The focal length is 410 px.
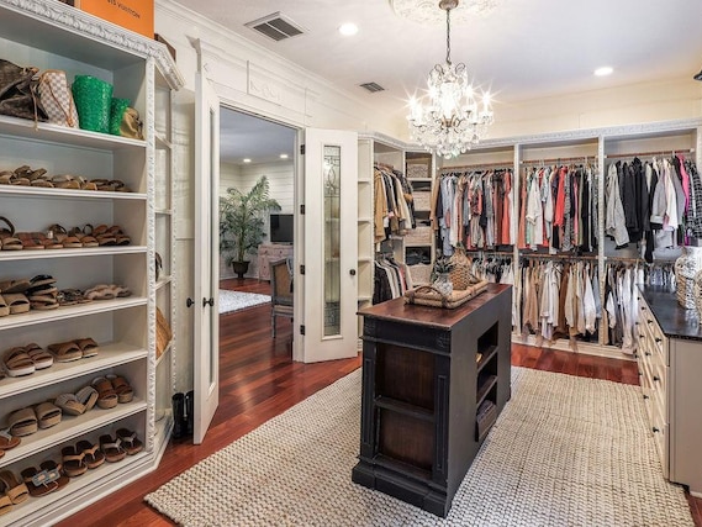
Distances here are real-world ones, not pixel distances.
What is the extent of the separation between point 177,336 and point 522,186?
378 cm

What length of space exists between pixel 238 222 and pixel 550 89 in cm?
701

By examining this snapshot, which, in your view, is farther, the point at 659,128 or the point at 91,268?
the point at 659,128

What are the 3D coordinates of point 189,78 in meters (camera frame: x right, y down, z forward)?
(-1.13, -1.29, 2.84)

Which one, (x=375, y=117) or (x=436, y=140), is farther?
(x=375, y=117)

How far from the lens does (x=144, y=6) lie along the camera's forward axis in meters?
2.10

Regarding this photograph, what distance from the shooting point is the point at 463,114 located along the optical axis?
108 inches

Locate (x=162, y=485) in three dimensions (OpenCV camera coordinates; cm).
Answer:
(-98, 115, 211)

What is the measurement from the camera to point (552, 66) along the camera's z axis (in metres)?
3.74

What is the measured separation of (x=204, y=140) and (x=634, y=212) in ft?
12.7

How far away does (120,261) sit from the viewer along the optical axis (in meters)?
2.32

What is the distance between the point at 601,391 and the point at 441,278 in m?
2.07

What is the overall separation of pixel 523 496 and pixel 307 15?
10.7ft

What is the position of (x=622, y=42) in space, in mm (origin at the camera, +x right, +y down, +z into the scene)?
(2194, -1783, 3264)

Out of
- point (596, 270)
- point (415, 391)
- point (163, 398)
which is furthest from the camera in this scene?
point (596, 270)

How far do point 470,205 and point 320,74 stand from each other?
2.15 meters

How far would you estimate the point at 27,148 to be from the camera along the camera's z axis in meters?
1.97

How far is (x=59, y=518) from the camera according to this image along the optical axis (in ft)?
6.06

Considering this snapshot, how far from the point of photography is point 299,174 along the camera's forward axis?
13.2 ft

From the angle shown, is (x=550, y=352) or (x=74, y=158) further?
(x=550, y=352)

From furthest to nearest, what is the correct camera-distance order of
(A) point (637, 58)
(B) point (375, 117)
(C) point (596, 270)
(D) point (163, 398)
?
1. (B) point (375, 117)
2. (C) point (596, 270)
3. (A) point (637, 58)
4. (D) point (163, 398)

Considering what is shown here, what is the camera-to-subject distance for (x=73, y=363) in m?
2.00

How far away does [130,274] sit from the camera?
2.27 meters
